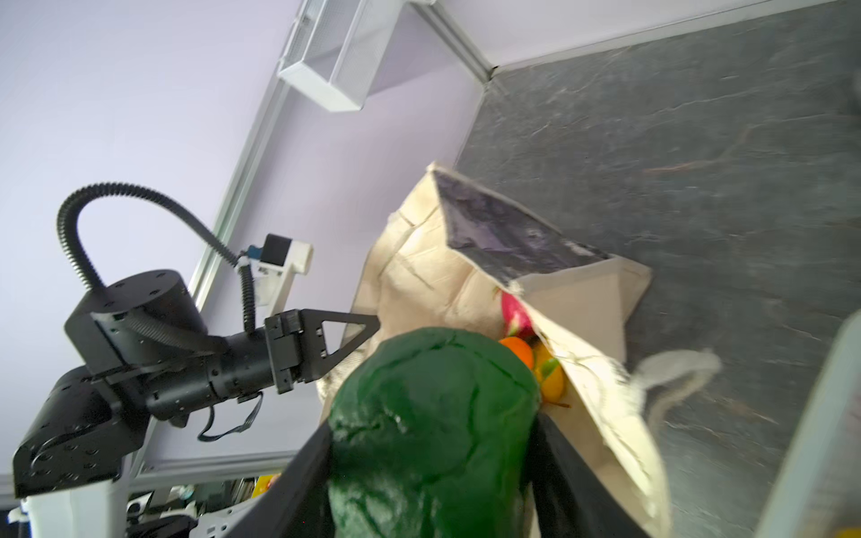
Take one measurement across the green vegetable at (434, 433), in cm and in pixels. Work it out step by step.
Actual size ≈ 5.5 cm
Edges: (332, 433), (529, 433)
Apparent size = 529 - 332 = 197 px
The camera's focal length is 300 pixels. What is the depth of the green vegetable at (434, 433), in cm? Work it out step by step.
Distance from the camera = focal length · actual size / apparent size = 300 · 5.5 / 197 = 8.4 cm
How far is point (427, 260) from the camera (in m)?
0.37
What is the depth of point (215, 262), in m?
0.54
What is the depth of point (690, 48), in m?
0.41
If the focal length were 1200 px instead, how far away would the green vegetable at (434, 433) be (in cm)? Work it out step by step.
Distance from the camera = focal length · actual size / apparent size = 1200 · 5.5 / 197 = 33.5 cm
